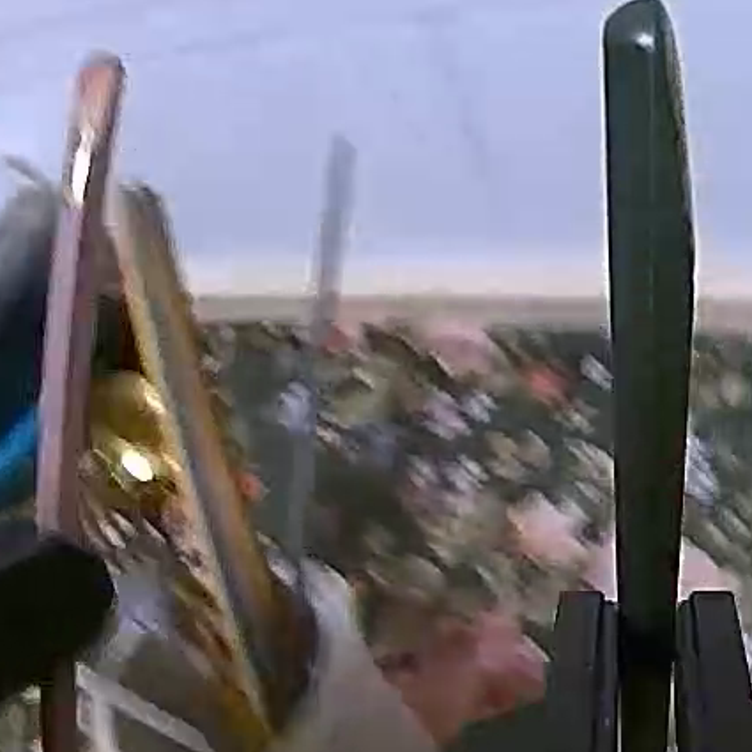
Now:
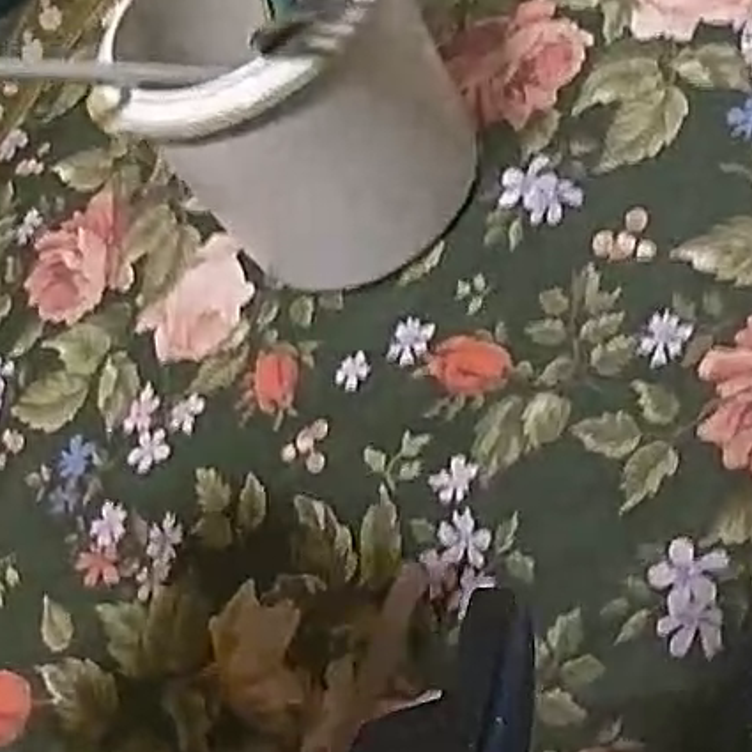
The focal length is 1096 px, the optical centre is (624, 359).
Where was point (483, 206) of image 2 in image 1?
out of view
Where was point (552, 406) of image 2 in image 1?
out of view
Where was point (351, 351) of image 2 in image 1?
out of view
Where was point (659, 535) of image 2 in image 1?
out of view
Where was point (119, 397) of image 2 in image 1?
out of view
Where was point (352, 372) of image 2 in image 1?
out of view
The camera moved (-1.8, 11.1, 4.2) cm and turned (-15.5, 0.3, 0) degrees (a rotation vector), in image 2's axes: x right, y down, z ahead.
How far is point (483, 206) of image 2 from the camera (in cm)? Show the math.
Match in image 1: out of view, so can't triangulate
Depth ≈ 33.7 cm
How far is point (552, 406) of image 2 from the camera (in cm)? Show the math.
Match in image 1: out of view, so can't triangulate
Depth ≈ 29.6 cm
